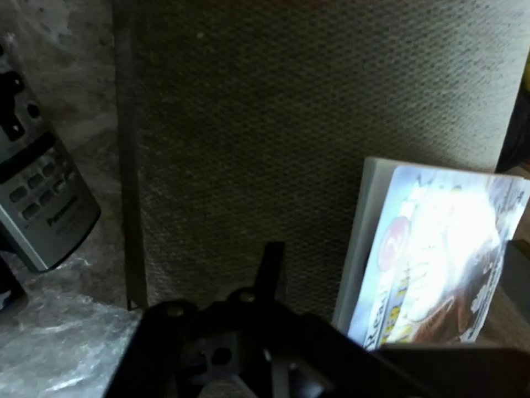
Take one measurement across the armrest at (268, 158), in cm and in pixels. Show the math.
True span: about 21.5 cm
Endpoints: (120, 158), (497, 158)
Span in pixels = 497 - 120 = 377 px
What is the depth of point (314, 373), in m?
0.08
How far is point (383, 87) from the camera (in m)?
0.16
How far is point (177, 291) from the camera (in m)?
0.22
